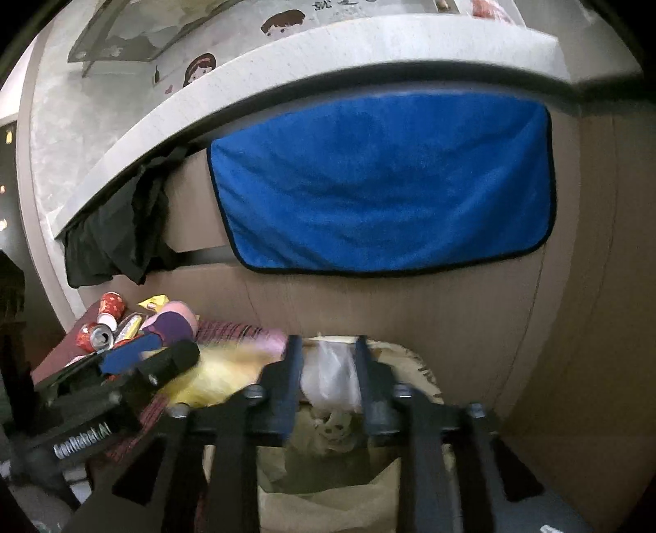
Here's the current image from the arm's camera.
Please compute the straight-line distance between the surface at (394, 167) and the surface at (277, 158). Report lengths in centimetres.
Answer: 11.0
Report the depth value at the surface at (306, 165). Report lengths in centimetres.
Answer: 21.7
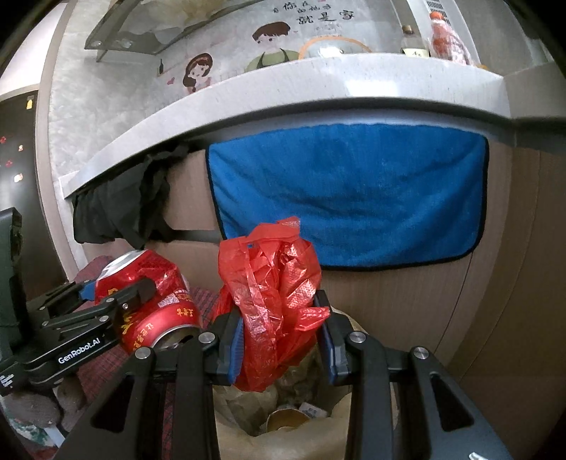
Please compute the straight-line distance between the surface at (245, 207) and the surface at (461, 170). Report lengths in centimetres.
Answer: 26.6
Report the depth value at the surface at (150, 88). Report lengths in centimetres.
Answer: 87.1
